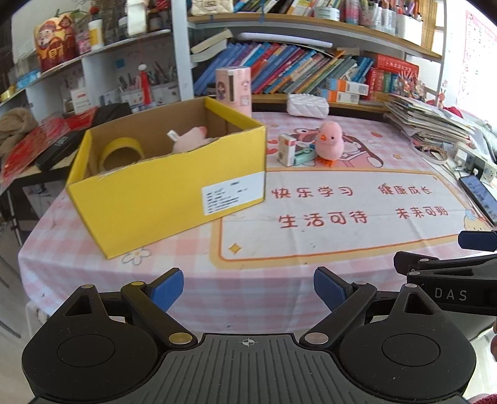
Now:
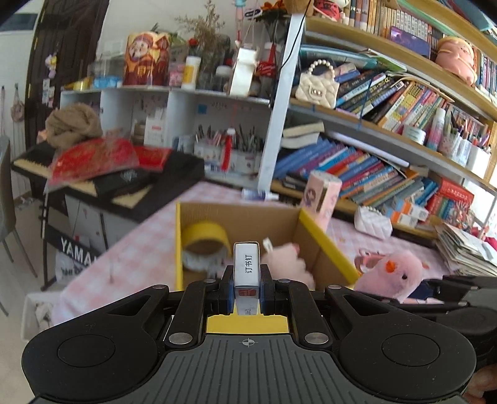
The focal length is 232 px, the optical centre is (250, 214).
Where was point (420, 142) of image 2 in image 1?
[335, 19]
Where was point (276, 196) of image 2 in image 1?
hidden
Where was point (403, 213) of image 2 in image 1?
[341, 91]
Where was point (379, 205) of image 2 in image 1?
[312, 90]
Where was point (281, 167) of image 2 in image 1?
[202, 83]
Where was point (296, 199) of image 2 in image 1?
hidden
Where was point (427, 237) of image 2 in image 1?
[375, 111]
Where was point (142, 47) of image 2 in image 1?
[47, 34]
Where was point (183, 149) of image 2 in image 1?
[111, 103]
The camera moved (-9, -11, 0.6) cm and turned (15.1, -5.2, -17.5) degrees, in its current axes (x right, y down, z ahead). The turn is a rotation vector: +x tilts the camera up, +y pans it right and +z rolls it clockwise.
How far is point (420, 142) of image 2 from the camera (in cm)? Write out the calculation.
In image 1: (335, 19)
Lens distortion: too large to triangulate
Estimated depth: about 55.3 cm
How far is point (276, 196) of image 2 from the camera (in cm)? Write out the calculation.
In image 1: hidden, so can't triangulate
Estimated depth: about 71.8 cm
